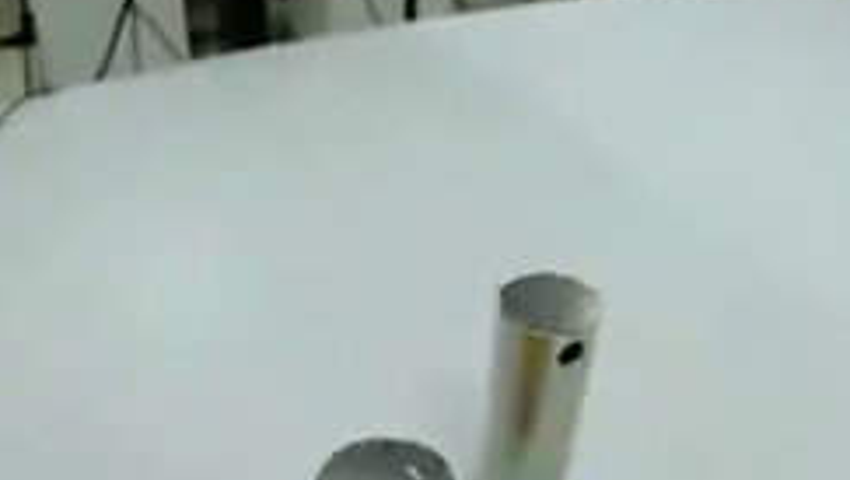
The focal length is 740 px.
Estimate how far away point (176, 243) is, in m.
0.27
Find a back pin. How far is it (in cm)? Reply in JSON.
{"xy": [540, 376], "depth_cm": 13.1}
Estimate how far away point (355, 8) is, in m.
2.02
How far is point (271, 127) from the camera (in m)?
0.37
